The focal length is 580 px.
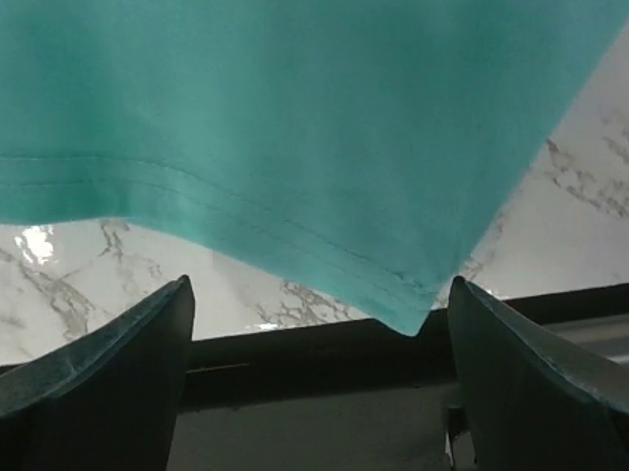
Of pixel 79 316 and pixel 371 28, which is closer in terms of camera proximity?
pixel 371 28

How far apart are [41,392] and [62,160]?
0.090m

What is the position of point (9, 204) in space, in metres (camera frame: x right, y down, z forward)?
(-0.085, -0.009, 0.161)

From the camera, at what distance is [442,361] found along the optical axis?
18.1 centimetres

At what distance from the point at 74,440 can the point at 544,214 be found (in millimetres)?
123

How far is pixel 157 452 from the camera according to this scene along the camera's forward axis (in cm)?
12.1

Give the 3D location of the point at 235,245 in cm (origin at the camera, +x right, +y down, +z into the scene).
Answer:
(-2.2, 0.3, 16.3)

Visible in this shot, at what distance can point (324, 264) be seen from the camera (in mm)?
165

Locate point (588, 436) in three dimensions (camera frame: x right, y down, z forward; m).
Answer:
(0.035, 0.025, 0.072)

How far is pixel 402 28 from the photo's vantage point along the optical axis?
0.429 feet

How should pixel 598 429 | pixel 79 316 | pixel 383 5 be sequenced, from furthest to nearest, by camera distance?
pixel 79 316
pixel 383 5
pixel 598 429

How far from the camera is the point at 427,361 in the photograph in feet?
0.595

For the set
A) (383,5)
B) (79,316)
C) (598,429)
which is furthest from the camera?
(79,316)

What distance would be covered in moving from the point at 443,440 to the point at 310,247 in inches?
3.35

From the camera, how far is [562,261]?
0.159 metres

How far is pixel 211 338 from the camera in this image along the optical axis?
7.16 inches

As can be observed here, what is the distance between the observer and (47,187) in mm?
158

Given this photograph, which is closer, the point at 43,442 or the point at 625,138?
the point at 43,442

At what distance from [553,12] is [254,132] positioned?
76 millimetres

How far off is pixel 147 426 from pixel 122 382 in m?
0.017

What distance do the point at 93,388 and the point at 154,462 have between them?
0.039 m

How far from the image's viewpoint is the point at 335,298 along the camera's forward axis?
0.171 metres
